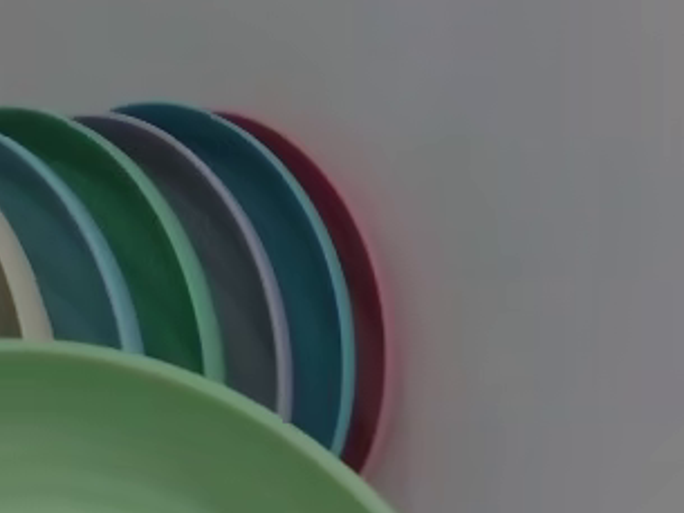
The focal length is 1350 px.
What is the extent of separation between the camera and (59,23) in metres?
0.628

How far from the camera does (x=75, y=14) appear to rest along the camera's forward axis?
62.1 cm

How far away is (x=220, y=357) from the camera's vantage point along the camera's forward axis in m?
0.423

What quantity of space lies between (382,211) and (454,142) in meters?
0.043

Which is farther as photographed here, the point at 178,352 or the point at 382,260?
the point at 382,260

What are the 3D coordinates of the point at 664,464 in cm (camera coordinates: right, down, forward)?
(10.7, 6.9, 46.6)

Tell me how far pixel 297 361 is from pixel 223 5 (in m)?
0.172

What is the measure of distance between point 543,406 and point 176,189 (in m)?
0.152

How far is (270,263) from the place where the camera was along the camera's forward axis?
1.573ft

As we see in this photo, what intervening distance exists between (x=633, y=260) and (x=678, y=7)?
0.084m

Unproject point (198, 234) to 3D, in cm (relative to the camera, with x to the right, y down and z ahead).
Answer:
(-5.0, -0.8, 46.8)

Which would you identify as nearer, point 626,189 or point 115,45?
point 626,189

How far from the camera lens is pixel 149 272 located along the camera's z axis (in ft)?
1.412

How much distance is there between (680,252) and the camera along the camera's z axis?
45.5cm

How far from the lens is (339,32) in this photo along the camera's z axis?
53.1 centimetres

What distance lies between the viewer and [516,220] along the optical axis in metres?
0.492

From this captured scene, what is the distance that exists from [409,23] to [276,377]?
0.147 meters

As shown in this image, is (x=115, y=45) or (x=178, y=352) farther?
(x=115, y=45)

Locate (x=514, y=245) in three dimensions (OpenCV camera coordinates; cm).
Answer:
(6.1, -0.4, 49.3)

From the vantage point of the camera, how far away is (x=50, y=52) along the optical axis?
63.4 cm

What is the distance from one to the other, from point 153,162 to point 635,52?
168 mm
